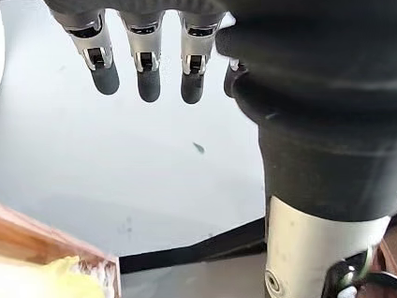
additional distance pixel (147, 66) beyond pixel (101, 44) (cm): 4
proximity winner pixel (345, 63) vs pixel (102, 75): pixel (345, 63)
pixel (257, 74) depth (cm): 7
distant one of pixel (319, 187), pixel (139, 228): pixel (139, 228)
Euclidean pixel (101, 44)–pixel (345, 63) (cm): 13
